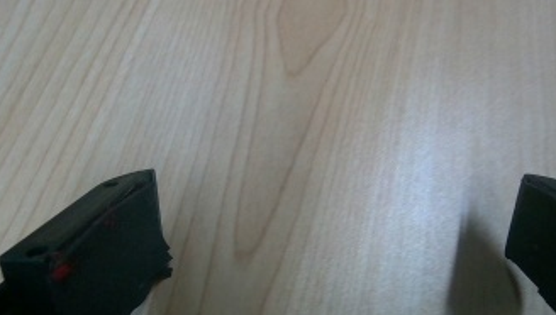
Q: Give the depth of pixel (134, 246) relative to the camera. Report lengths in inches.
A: 2.8 inches.
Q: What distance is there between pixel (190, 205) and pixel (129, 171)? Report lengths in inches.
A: 0.8 inches.
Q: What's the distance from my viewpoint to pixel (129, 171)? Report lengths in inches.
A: 4.2 inches.
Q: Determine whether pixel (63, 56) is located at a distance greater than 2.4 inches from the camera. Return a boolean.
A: True
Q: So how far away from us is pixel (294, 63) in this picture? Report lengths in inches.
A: 4.8 inches.
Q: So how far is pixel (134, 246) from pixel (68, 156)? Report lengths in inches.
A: 2.1 inches.
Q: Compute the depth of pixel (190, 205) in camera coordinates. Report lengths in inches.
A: 4.0 inches.
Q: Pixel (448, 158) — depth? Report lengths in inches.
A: 4.2 inches.
